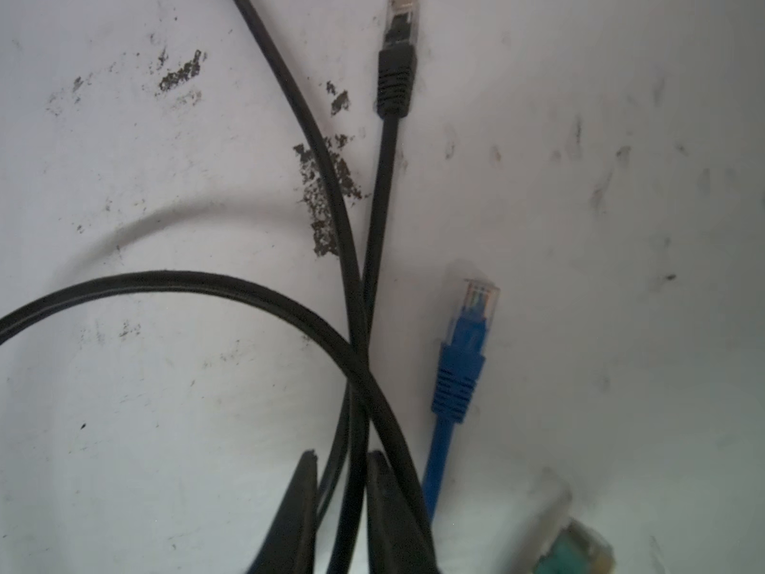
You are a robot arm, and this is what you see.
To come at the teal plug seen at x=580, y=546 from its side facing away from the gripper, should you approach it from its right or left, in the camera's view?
right
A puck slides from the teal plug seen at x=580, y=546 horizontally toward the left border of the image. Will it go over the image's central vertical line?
yes
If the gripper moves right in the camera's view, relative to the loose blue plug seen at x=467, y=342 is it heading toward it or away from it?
toward it
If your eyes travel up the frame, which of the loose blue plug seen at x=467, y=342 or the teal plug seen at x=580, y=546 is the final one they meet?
the loose blue plug
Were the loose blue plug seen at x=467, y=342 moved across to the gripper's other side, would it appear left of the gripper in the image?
yes
